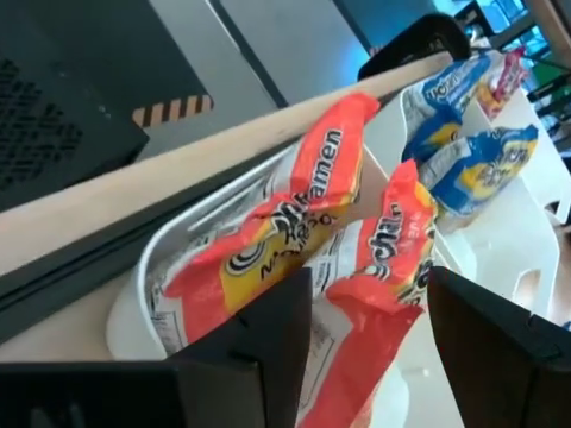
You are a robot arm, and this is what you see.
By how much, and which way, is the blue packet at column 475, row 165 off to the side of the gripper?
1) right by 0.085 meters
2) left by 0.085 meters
1) right by 0.085 meters
